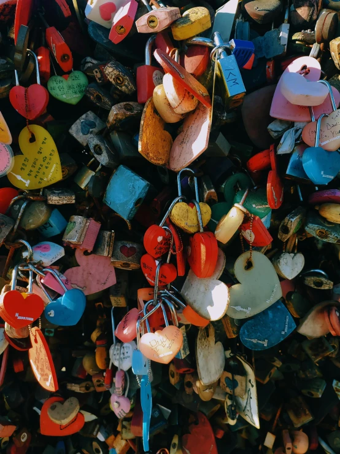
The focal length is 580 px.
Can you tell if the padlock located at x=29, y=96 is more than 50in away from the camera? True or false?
False.

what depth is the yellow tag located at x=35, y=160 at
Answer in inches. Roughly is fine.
26in.

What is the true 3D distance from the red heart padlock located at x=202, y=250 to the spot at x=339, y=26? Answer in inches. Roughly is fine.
12in.

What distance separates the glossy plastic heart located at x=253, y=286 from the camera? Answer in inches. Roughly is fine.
26in.

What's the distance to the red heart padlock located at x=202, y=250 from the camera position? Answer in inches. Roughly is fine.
24in.

